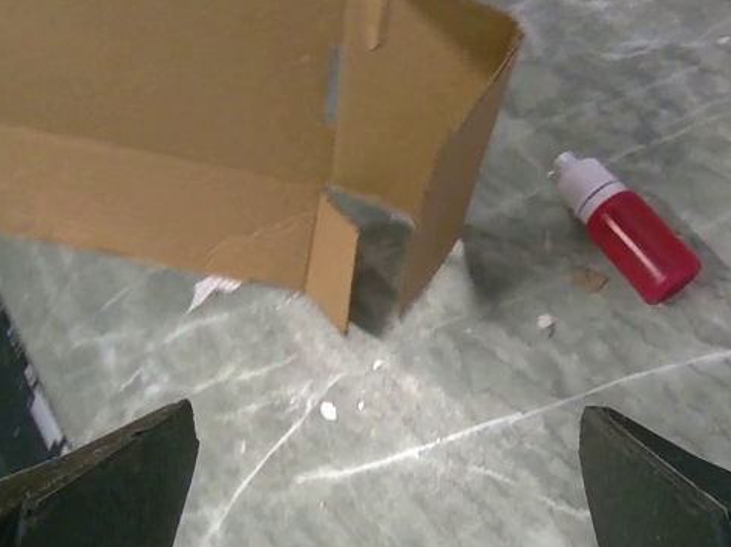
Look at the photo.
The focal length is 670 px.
Based on the photo, the length of the small red bottle is estimated at 2.4 inches.
To fit around the small red bottle, the fingers should spread 0.8 inches.
The small red bottle appears at a camera distance of 8.1 inches.
